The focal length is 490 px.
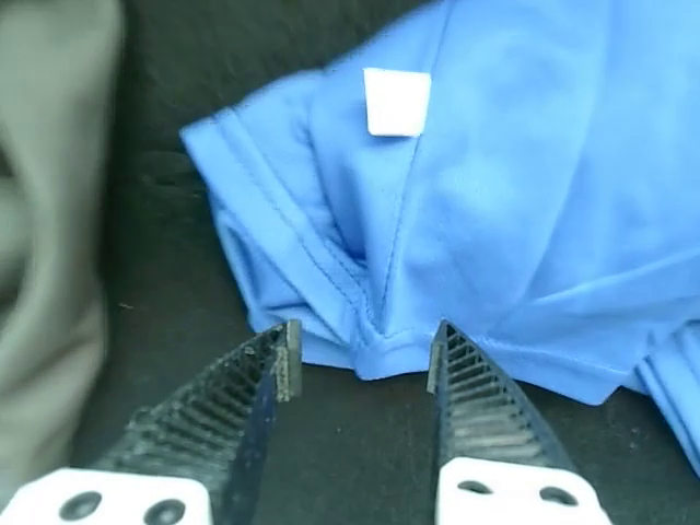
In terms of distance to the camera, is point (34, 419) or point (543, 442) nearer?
point (543, 442)

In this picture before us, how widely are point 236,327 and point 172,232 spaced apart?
4.8 centimetres

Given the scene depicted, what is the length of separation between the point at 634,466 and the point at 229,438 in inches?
7.17

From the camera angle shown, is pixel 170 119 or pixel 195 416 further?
pixel 170 119

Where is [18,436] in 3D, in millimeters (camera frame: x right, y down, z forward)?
(-120, 65, 179)

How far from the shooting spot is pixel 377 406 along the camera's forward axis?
0.658ft

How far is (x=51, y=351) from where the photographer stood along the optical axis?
180 millimetres

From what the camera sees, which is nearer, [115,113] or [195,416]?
[195,416]

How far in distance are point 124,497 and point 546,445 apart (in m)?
0.070

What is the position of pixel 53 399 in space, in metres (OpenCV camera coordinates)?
(-0.111, 0.053, 0.185)

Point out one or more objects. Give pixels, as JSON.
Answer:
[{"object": "white tag", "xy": [396, 101]}, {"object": "blue shirt", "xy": [525, 197]}]

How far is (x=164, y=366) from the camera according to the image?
20.1cm

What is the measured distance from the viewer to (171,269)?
204 mm

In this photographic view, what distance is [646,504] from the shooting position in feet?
0.650

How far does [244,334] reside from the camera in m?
0.200

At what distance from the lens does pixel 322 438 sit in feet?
0.662

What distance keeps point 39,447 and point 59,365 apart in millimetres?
32

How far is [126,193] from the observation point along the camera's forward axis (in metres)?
0.207
